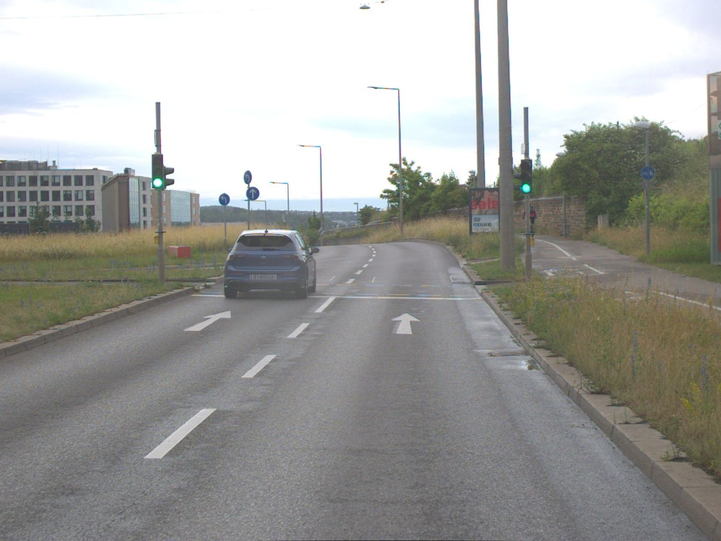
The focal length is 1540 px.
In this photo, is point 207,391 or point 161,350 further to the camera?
point 161,350

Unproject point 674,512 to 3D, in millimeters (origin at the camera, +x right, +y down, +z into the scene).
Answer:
(1743, 1336, 8558)

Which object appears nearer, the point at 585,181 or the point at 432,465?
the point at 432,465

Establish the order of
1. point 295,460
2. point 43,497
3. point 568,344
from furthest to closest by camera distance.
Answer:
point 568,344, point 295,460, point 43,497

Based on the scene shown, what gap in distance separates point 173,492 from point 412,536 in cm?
184

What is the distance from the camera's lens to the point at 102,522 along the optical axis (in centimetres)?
814

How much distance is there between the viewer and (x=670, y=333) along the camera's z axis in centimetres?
1530

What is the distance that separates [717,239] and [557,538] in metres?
39.0

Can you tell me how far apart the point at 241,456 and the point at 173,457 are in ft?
1.51

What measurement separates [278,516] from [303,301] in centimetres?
2192

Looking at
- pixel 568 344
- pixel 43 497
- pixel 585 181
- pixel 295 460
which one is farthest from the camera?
pixel 585 181

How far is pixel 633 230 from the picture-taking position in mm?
55944

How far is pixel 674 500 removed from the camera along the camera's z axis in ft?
29.6

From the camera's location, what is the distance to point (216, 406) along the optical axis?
13324mm

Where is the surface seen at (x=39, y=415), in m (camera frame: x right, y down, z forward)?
(-2.63, 1.18, 12.67)

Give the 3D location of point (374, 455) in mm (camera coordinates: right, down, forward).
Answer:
(93, 1260, 10614)

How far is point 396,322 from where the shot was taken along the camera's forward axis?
2493cm

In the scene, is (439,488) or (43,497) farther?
(439,488)

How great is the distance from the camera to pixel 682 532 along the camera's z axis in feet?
26.5

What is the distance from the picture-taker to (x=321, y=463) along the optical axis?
405 inches

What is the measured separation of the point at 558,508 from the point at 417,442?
8.77 feet

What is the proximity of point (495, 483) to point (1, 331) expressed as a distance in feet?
38.7

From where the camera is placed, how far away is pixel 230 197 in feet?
253
